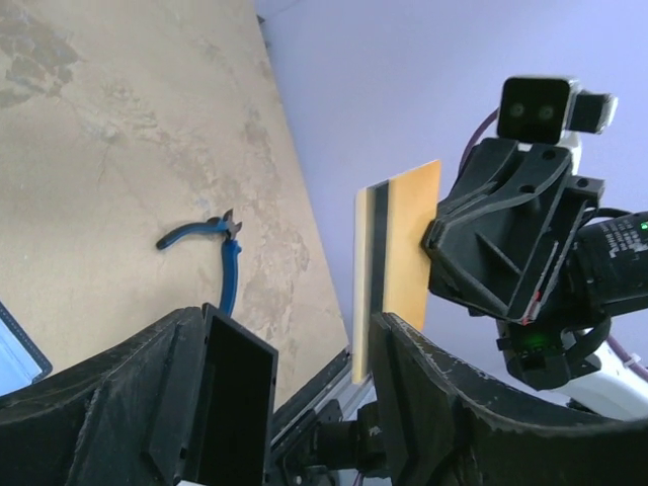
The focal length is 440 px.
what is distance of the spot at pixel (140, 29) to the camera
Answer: Looks like 52.0cm.
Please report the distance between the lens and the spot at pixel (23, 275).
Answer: Roughly 31.6cm.
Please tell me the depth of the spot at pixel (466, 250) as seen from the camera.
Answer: 20.6cm or so.
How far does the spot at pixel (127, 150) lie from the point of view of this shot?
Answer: 44.8cm.
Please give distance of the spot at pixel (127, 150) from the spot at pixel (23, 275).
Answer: I'd say 18.0cm.
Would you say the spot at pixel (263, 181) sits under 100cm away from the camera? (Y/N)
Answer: Y
